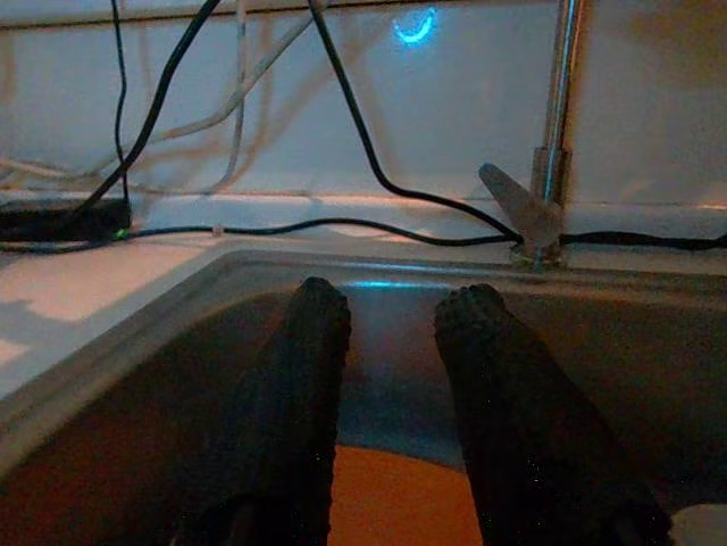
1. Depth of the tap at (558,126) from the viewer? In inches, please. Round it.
13 in.
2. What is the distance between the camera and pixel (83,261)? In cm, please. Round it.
39 cm.
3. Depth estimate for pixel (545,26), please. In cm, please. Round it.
35 cm.
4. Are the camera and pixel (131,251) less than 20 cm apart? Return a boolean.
False
